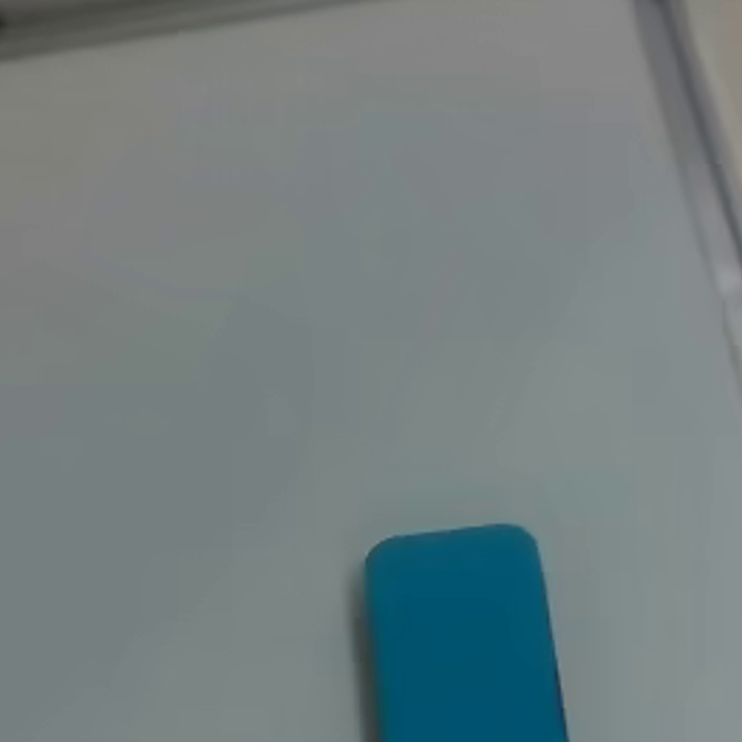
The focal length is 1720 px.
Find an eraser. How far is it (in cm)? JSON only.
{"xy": [471, 715], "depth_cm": 47.1}
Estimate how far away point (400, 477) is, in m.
0.549
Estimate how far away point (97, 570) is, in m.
0.540
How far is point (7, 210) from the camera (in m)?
0.642
